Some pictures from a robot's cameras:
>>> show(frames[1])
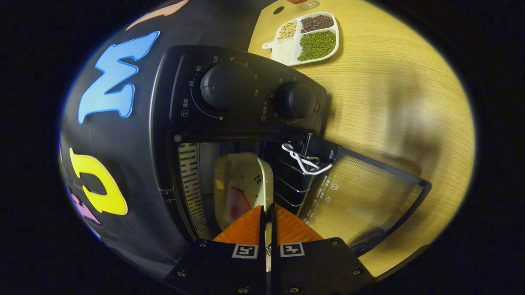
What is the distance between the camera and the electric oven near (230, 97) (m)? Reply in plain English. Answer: It's about 0.076m away.
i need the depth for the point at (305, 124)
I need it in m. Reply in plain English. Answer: Depth: 0.139m.
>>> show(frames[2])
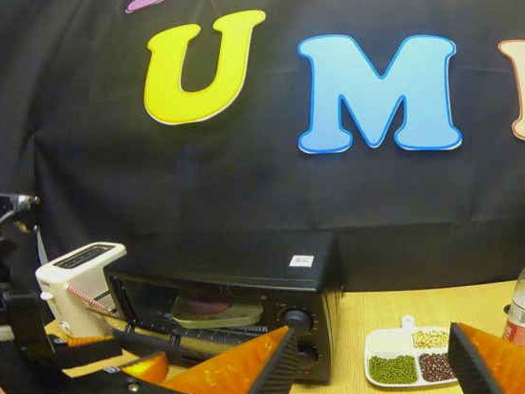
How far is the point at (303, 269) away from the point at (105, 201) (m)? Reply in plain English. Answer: They're about 0.681m apart.
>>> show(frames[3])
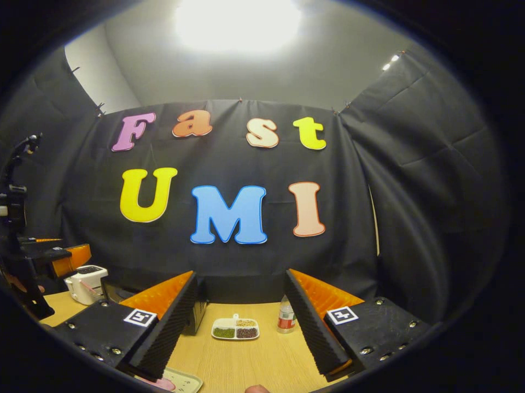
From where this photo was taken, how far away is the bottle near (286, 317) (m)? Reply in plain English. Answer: Roughly 0.417m from the viewpoint.
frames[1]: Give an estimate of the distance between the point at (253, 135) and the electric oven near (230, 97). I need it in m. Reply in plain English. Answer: I'd say 0.042m.
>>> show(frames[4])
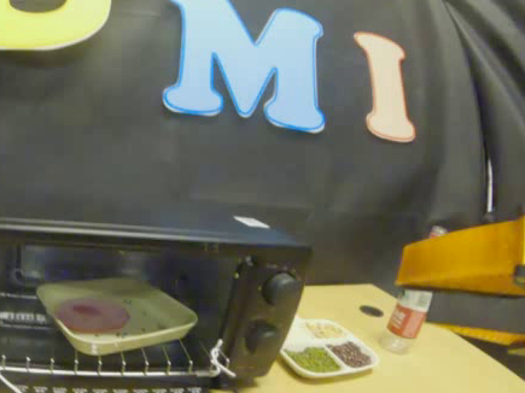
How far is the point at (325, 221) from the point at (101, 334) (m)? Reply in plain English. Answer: Estimated: 0.632m.
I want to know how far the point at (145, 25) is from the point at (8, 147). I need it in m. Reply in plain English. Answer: 0.368m
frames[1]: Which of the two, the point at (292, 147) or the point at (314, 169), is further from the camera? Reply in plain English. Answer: The point at (292, 147), by depth.
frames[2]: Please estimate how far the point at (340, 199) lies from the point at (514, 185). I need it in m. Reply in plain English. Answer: The distance is about 0.385m.
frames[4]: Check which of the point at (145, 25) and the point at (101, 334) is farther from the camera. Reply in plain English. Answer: The point at (145, 25) is deeper.
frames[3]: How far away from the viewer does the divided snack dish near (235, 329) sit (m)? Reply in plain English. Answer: About 0.417m.
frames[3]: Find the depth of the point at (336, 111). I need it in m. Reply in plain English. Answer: Close to 1.143m.
